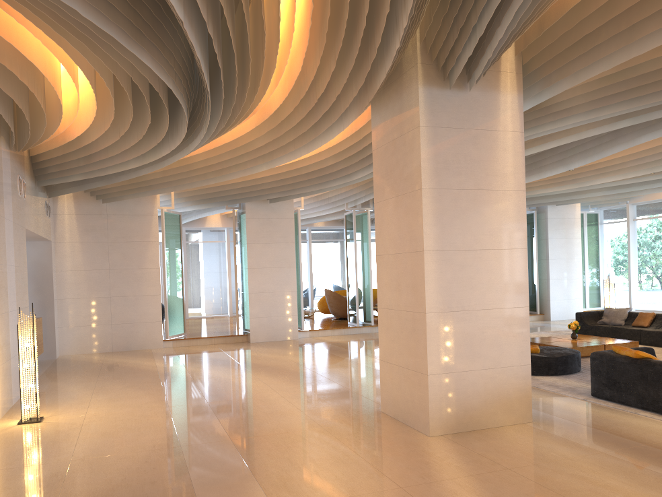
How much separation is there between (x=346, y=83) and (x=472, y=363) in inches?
136

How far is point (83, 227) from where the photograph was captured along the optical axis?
46.5ft

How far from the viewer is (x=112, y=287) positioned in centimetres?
1430

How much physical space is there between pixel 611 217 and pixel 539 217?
267 cm

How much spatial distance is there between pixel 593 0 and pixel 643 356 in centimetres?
387

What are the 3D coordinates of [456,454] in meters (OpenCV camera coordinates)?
(1.14, 1.87, 5.28)

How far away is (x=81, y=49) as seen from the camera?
19.2 ft

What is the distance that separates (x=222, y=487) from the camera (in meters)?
4.73

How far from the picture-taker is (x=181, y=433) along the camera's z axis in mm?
6456

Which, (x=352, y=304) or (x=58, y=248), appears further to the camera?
(x=352, y=304)

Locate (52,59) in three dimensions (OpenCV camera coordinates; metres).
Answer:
(-3.17, -2.14, 7.05)

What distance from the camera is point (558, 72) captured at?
6170mm

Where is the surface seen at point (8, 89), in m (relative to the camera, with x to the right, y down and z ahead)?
(-3.52, -1.72, 6.77)

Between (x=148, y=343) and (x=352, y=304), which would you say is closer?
(x=148, y=343)

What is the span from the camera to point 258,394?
27.7 feet

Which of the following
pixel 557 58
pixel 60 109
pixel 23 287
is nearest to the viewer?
pixel 557 58

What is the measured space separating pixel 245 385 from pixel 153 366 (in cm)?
327

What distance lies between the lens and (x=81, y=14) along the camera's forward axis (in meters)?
4.55

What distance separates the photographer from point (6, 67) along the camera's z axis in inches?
266

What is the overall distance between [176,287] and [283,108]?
323 inches

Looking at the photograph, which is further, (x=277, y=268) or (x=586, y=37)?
(x=277, y=268)

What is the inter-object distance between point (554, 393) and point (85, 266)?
430 inches

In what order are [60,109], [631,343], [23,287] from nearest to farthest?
[60,109] < [23,287] < [631,343]
